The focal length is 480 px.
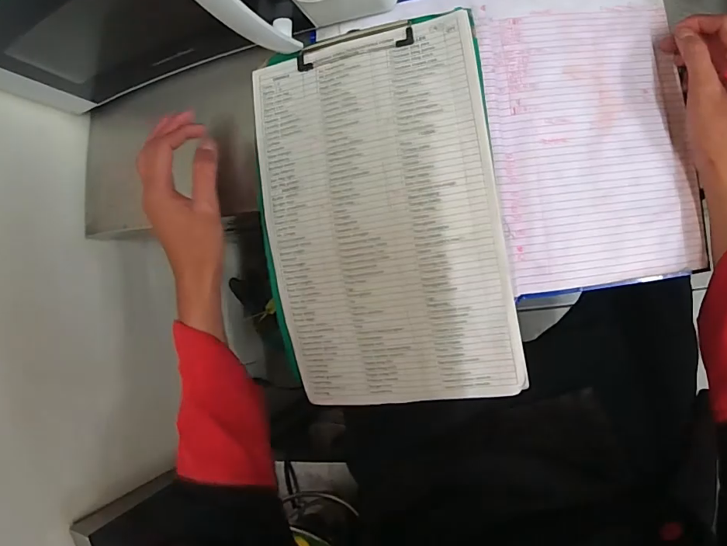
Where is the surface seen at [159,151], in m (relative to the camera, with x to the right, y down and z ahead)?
(-0.186, -0.098, 0.386)

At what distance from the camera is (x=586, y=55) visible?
341 millimetres

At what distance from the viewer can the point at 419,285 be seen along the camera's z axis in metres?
0.40

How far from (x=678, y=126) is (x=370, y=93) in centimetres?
27.2

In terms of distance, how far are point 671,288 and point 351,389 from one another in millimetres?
407

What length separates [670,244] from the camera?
0.34m

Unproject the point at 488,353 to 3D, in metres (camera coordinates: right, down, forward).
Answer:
(0.101, 0.067, 0.382)

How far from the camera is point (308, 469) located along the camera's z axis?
0.65 meters

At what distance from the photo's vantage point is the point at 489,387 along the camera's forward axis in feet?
1.27

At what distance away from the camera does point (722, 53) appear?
26.1 centimetres

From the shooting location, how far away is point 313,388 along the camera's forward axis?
0.46 meters

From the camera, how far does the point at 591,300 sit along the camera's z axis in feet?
1.81

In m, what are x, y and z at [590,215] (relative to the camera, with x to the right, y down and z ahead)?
(0.184, -0.046, 0.358)

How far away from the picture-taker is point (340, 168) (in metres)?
0.41
